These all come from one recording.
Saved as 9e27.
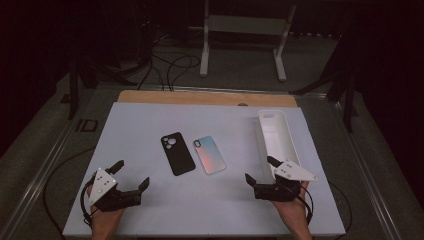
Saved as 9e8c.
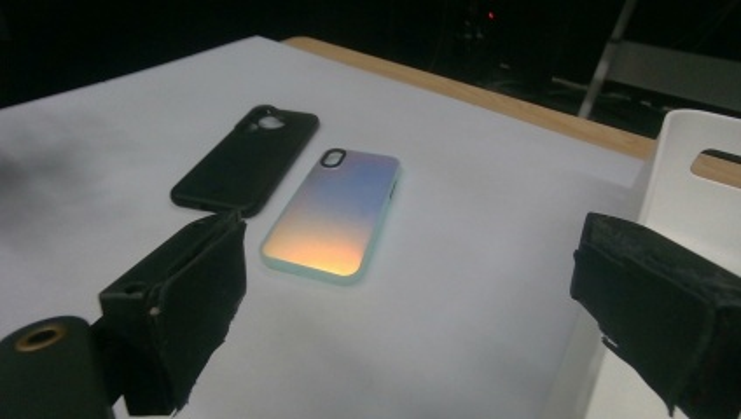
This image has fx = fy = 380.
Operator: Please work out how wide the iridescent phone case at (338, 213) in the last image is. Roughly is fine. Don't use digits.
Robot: Seven centimetres
